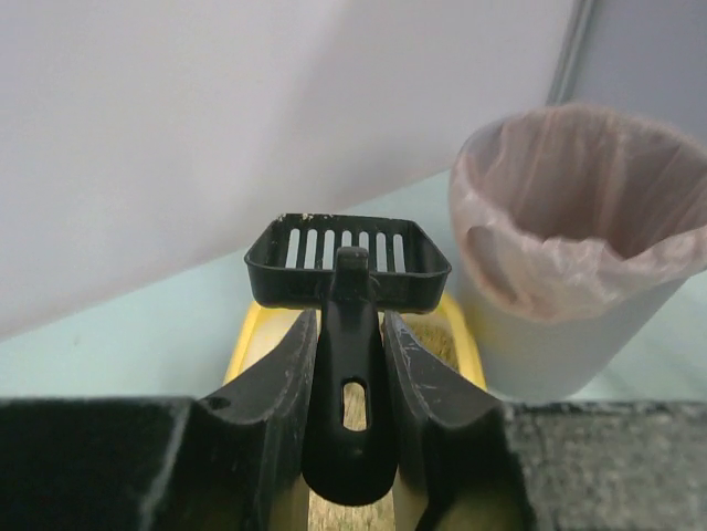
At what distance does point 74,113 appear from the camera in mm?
512

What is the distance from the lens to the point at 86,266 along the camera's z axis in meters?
0.64

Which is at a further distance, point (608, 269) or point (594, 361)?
point (594, 361)

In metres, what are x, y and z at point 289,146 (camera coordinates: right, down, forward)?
(-0.106, -0.193, 0.680)

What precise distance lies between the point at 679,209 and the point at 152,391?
0.65m

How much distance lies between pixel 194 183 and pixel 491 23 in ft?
1.79

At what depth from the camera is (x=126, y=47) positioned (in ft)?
1.62

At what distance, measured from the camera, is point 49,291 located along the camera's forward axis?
64.2cm

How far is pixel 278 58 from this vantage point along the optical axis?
58.5cm

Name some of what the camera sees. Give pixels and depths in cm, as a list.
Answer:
- scoop (347, 260): 16.6 cm

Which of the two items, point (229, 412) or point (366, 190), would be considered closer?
point (229, 412)

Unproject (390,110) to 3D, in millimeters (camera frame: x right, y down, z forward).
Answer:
(56, -268, 727)

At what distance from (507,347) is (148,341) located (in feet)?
1.62

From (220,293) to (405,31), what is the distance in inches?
19.40

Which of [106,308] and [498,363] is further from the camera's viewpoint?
[106,308]

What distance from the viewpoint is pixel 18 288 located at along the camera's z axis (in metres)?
0.61

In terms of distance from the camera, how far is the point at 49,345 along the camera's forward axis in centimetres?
63.2

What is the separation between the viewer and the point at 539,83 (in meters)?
0.86
